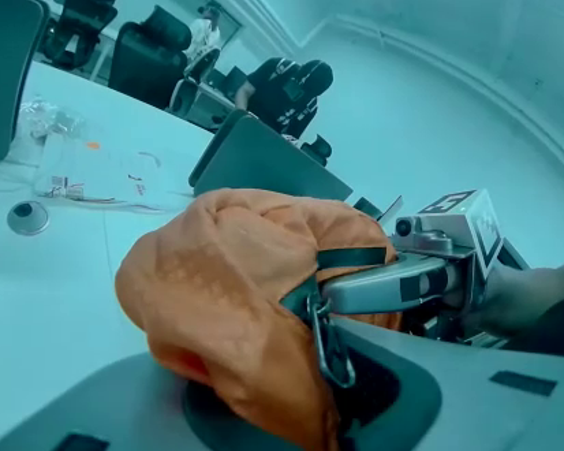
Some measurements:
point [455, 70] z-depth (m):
1.5
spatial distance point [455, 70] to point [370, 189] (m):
1.7
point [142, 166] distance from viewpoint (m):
0.5
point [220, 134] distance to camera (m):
0.4
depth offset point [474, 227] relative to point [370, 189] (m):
-2.0
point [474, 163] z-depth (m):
1.5
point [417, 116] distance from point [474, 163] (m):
0.8
